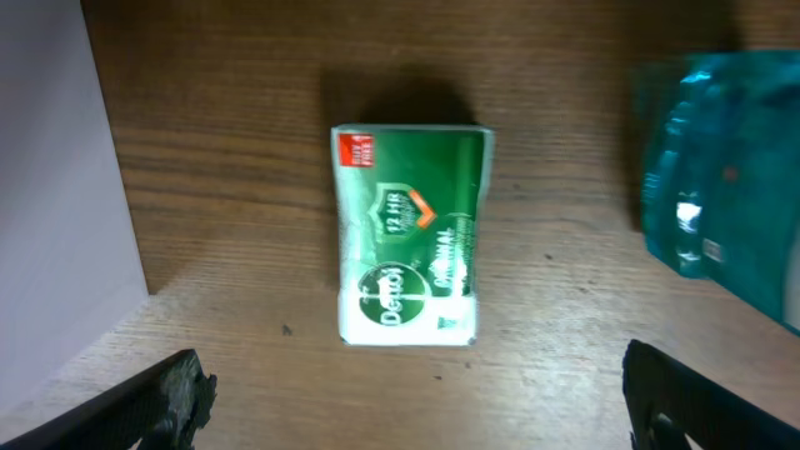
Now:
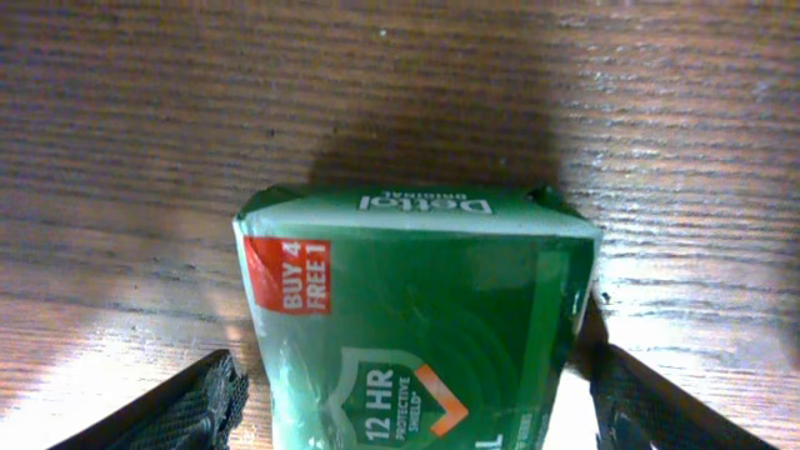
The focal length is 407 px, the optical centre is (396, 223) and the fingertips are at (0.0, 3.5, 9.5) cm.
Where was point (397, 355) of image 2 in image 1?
[401, 185]
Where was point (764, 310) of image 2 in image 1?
[607, 193]
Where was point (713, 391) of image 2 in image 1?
[587, 247]
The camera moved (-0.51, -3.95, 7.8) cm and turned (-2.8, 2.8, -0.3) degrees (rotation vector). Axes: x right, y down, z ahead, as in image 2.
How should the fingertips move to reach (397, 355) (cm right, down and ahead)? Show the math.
In image 1: (401, 185)
Lens distortion: small
Without the rotation = (401, 185) rotated by (2.8, -2.8, 0.3) degrees = (381, 165)
Shift in y = 165 − 355 = -190 px
Pixels from centre = 165 − 223 = -58 px
Depth = (focal length × move down − pixels from centre × move ahead) ÷ shift = (407 × (-3.95) − (-58) × 7.8) ÷ (-190) = (-1607.65 − (-452.4)) ÷ (-190) = -1155.25 ÷ (-190) = 6.1 cm
Right of the camera = (x − centre x) × depth ÷ focal length = (397 − 396) × 6.1 ÷ 407 = 0.0 cm
Down from the camera = (y − centre y) × depth ÷ focal length = (355 − 223) × 6.1 ÷ 407 = 2.0 cm
Offset = (right, down, depth) − fingertips = (0.0, 2.0, 6.1) − (0.0, 3.5, 9.5) = (0.0, -1.5, -3.4) cm
Between the fingers? no
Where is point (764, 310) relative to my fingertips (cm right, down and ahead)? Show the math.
In image 1: (607, 193)
Lens distortion: small
Without the rotation = (607, 193) rotated by (2.8, -2.8, 0.3) degrees = (583, 175)
Shift in x = 583 − 764 = -181 px
Pixels from centre = 583 − 396 = 187 px
Depth = (focal length × move right − pixels from centre × move ahead) ÷ shift = (407 × (-0.51) − 187 × 7.8) ÷ (-181) = (-207.57 − 1458.6) ÷ (-181) = -1666.17 ÷ (-181) = 9.2 cm
Right of the camera ≈ 8.5 cm
Down from the camera ≈ 2.0 cm
Offset = (right, down, depth) − fingertips = (8.5, 2.0, 9.2) − (0.0, 3.5, 9.5) = (8.5, -1.5, -0.3) cm
Between the fingers? no
